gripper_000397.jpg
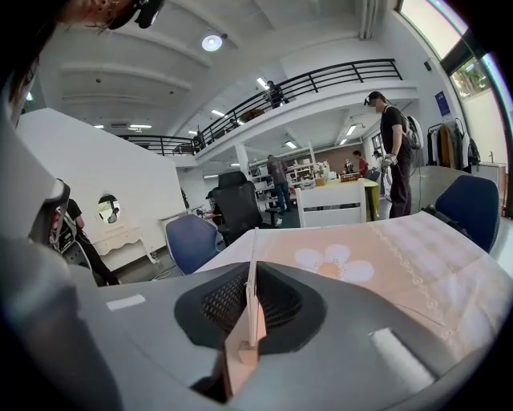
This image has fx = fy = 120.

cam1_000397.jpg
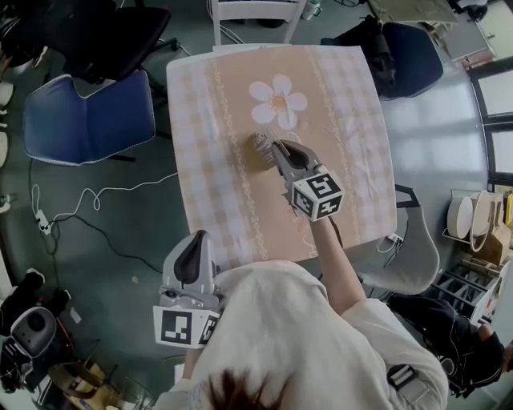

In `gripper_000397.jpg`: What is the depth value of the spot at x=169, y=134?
The camera is 560 centimeters from the spot at x=169, y=134.
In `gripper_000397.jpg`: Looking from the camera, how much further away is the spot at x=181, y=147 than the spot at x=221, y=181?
Depth difference is 324 centimeters.
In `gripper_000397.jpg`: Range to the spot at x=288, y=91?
The spot at x=288, y=91 sits about 265 centimeters away.
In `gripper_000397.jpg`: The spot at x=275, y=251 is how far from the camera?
It's 33 centimeters away.
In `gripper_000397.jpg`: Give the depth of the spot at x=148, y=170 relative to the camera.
Approximately 209 centimeters.
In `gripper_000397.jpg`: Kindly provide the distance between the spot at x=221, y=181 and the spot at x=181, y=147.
Approximately 487 centimeters.
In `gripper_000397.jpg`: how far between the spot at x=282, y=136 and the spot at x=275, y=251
That's roughly 492 centimeters.
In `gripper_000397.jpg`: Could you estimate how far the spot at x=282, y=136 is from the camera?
Its depth is about 431 centimeters.
